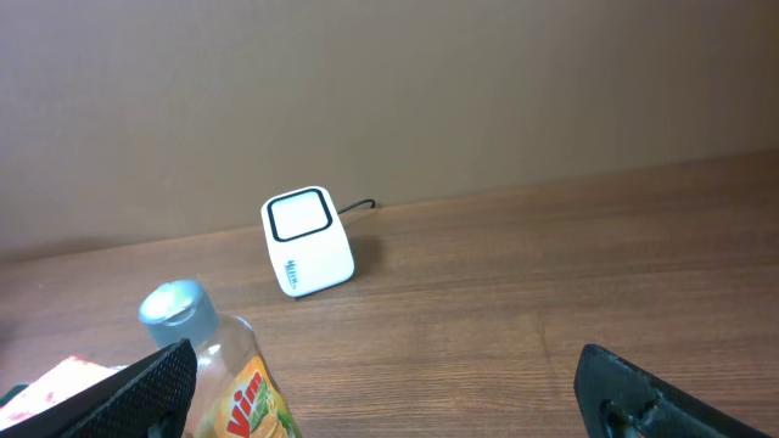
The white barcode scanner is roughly 3.4 inches across.
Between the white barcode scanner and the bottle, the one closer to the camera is the bottle.
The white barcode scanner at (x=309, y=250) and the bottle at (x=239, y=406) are 9.8 inches apart.
